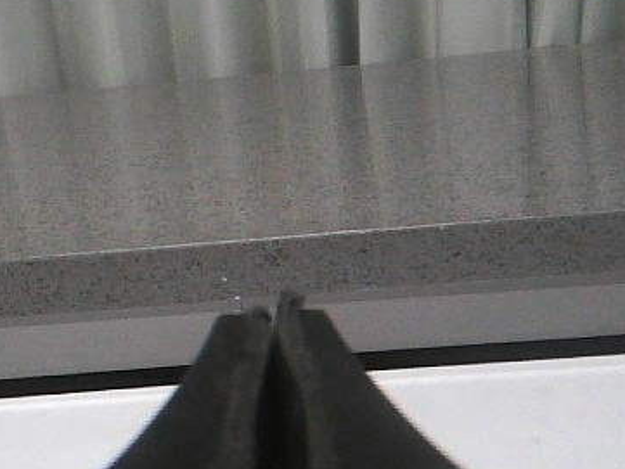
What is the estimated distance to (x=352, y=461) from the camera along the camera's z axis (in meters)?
0.081

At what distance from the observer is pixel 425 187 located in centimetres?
59.0

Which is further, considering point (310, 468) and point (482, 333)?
point (482, 333)

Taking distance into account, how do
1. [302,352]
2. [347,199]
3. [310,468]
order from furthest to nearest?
[347,199] > [302,352] > [310,468]

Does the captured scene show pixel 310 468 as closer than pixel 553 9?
Yes

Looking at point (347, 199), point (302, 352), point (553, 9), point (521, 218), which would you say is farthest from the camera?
point (553, 9)

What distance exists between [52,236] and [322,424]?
0.505 m

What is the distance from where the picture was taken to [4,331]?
0.548 meters

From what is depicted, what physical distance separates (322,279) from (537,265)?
0.426ft

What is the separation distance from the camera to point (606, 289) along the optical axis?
544 mm

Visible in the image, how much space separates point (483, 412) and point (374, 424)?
1.412 feet

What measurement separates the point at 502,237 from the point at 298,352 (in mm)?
427

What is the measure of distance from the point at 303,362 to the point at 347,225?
16.77 inches

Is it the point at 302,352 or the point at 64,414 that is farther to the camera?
the point at 64,414

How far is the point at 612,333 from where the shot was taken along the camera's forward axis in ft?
1.831

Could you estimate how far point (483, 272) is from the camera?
52.7 centimetres

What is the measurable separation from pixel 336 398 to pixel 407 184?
51.4 cm

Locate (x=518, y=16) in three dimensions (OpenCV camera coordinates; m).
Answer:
(0.272, -0.288, 1.121)

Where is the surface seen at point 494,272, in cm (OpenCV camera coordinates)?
(11.0, 2.3, 52.7)

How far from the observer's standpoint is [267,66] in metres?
1.179

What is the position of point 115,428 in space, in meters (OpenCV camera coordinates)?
(-0.119, 0.116, 0.518)

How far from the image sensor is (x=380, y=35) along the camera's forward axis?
1.131m

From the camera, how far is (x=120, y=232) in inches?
22.00
